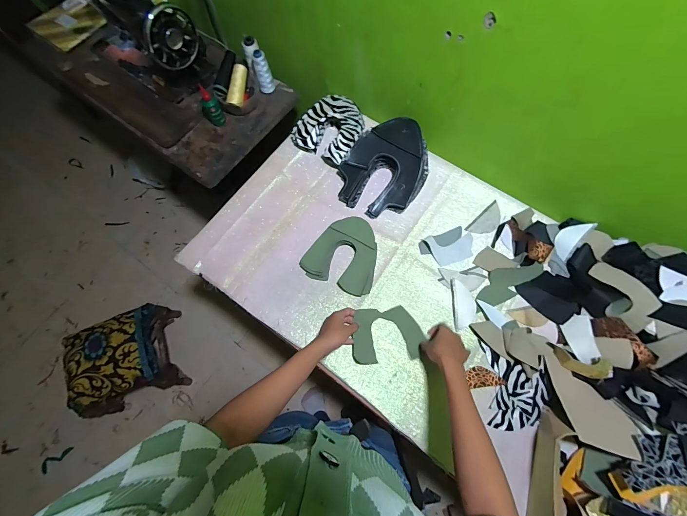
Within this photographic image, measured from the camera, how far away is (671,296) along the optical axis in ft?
1.949

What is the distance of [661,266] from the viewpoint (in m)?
0.598

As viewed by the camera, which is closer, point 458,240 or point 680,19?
point 680,19

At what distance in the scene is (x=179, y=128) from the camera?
0.876 meters

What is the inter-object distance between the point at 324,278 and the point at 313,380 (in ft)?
2.688

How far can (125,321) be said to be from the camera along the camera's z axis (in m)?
1.124

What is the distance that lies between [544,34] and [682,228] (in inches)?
18.12

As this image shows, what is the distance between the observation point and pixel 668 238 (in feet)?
2.022

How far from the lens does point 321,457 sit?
0.305m

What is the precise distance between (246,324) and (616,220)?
139.1cm

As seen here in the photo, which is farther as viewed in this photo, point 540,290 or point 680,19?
point 540,290

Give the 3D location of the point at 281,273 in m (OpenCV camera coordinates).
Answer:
(-0.149, 0.037, 0.734)

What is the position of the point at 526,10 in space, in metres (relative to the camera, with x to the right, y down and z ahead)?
(0.280, -0.378, 0.469)

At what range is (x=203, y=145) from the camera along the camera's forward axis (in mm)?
882

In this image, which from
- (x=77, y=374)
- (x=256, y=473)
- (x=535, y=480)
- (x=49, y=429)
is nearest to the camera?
(x=256, y=473)

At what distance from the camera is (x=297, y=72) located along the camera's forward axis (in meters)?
0.894

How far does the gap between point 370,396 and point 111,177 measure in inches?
79.75

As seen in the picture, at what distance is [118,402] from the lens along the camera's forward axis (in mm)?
1349

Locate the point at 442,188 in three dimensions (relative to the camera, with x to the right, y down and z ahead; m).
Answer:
(0.256, -0.180, 0.791)

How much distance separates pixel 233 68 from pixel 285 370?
32.58 inches

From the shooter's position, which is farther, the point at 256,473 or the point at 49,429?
the point at 49,429

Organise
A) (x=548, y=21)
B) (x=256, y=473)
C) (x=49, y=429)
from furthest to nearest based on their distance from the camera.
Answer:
(x=49, y=429)
(x=548, y=21)
(x=256, y=473)

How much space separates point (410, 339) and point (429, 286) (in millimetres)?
130
